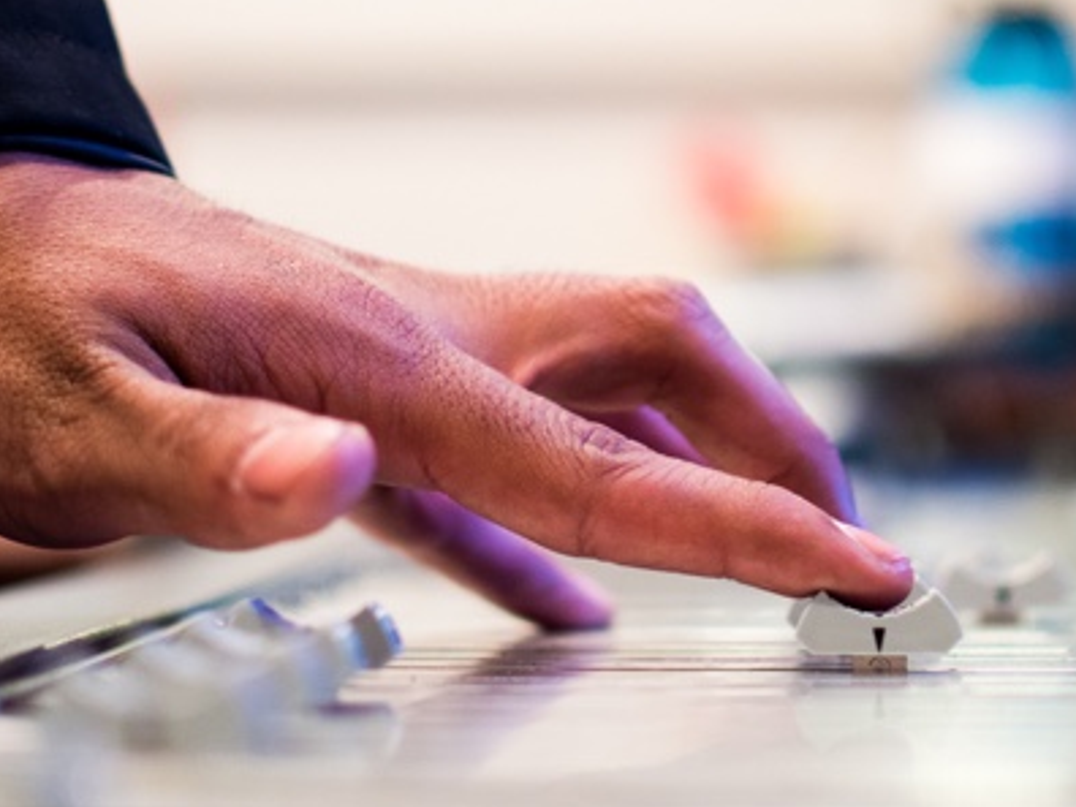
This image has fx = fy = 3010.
<question>Check: the blue water bottle nearer than 3 m to camera?</question>
<answer>yes</answer>
<question>Is the white fader cap at column 879, row 626 more in the foreground than pixel column 346, row 96?</question>
<answer>yes</answer>
<question>closer to camera: pixel column 346, row 69 or pixel column 186, row 463?</question>
<answer>pixel column 186, row 463</answer>
<question>Give the 3D distance separating the white fader cap at column 879, row 626 and the blue water bottle at column 1020, row 175.</question>
<answer>1.15 m</answer>
<question>How far into the scene is pixel column 528, row 17, counting from the camera?</question>
<answer>1.73 m</answer>
